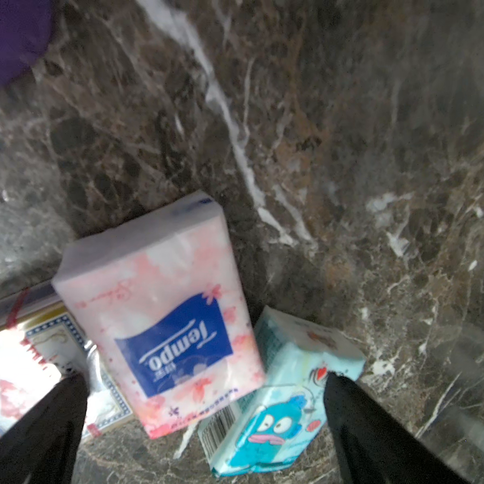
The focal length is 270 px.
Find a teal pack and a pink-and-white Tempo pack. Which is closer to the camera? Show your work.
Teal pack: pixel (254, 437), depth: about 11.9 cm
Pink-and-white Tempo pack: pixel (147, 279), depth: about 7.9 cm
Depths: 7.9 < 11.9
Answer: pink-and-white Tempo pack
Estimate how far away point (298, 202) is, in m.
0.12
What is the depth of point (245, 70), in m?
0.09
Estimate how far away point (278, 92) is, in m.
0.10
